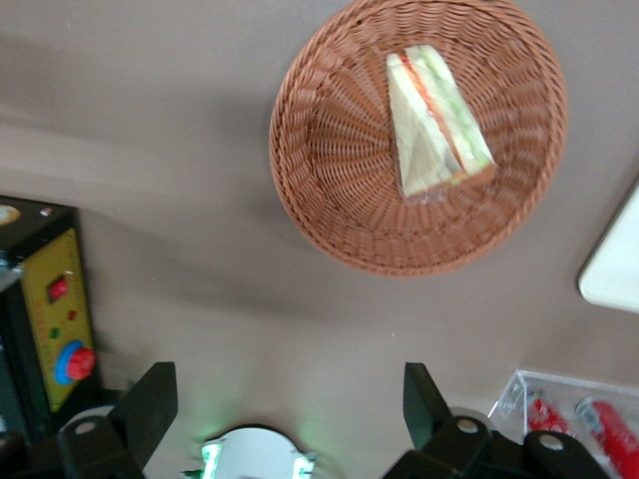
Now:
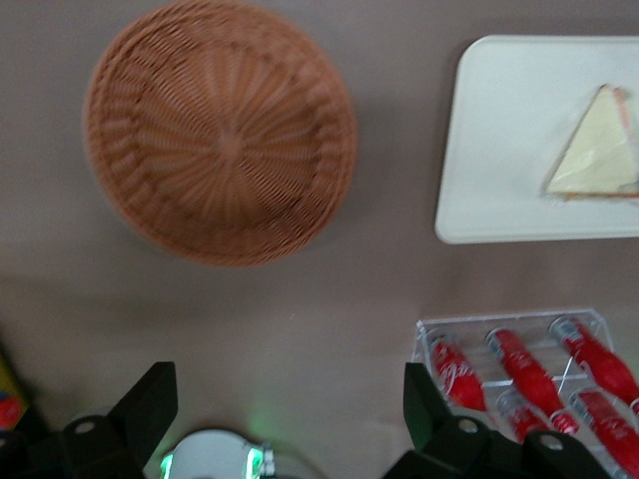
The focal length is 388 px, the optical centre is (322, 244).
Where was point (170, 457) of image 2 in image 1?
[215, 446]
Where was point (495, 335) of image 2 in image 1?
[592, 404]
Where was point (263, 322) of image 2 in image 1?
[360, 333]
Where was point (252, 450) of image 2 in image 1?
[298, 458]
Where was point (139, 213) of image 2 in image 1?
[294, 191]
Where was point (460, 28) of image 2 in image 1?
out of view
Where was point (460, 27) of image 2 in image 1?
out of view
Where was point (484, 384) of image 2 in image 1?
hidden
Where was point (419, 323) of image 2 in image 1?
[519, 373]
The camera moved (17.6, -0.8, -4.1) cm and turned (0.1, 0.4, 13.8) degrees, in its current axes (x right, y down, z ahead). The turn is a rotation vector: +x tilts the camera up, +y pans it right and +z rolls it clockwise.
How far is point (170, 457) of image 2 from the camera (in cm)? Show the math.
Match in image 1: (215, 446)
Lens distortion: small
Corrected for the turn = (215, 446) rotated by (-0.1, -0.4, -13.8) degrees = (264, 467)
Parallax in x = 264 − 170 = 94 px
Pixels from centre = 264 − 322 = -58 px
Depth = (focal length × move right − pixels from centre × move ahead) ÷ parallax = (388 × 17.6 − (-58) × (-4.1)) ÷ 94 = (6828.8 − 237.8) ÷ 94 = 6591 ÷ 94 = 70.1 cm
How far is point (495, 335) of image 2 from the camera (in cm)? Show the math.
Match in image 1: (592, 404)
Lens distortion: small
Corrected for the turn = (592, 404) rotated by (-0.1, -0.4, -13.8) degrees = (618, 336)
Parallax in x = 618 − 495 = 123 px
Pixels from centre = 618 − 322 = 296 px
Depth = (focal length × move right − pixels from centre × move ahead) ÷ parallax = (388 × 17.6 − 296 × (-4.1)) ÷ 123 = (6828.8 − (-1213.6)) ÷ 123 = 8042.4 ÷ 123 = 65.4 cm
